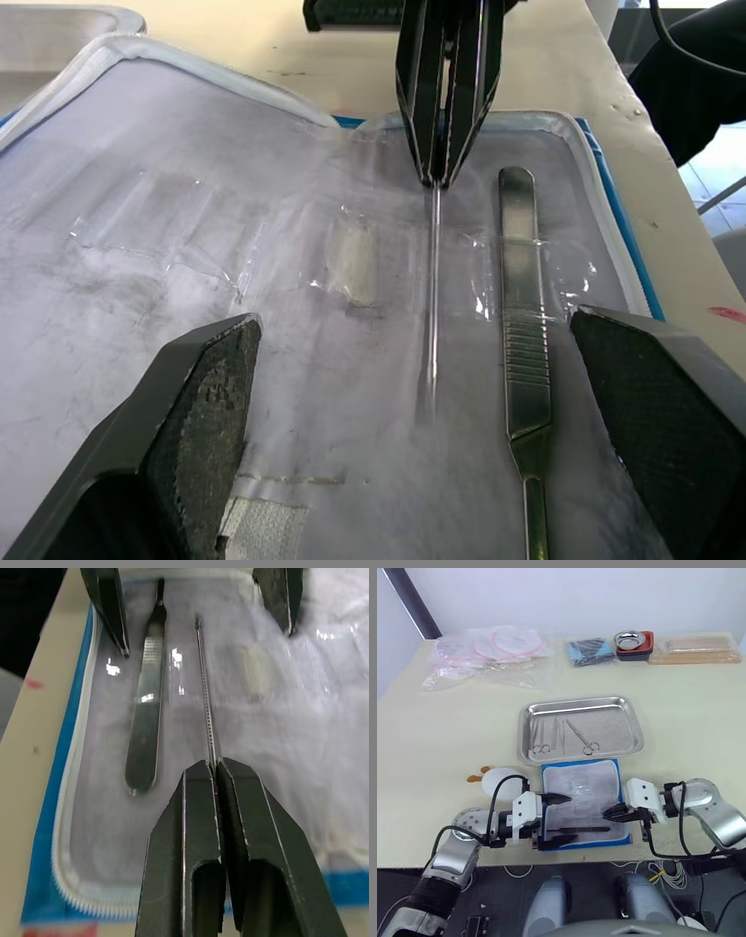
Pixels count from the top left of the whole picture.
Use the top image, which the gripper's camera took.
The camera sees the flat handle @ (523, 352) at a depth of 95 mm.
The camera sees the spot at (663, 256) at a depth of 118 mm.
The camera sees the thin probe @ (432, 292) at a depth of 106 mm.
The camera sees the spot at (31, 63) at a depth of 214 mm.
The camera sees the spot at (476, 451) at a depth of 81 mm.
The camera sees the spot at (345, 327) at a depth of 99 mm.
